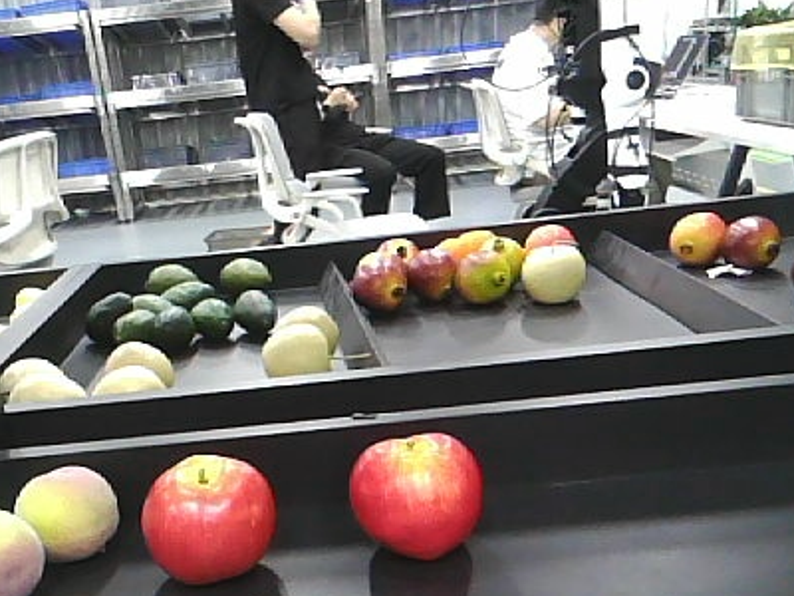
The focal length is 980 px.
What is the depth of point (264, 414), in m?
0.91
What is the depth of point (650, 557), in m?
0.69
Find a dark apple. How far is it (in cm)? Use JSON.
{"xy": [419, 483], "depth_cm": 68.8}
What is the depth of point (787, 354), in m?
0.89
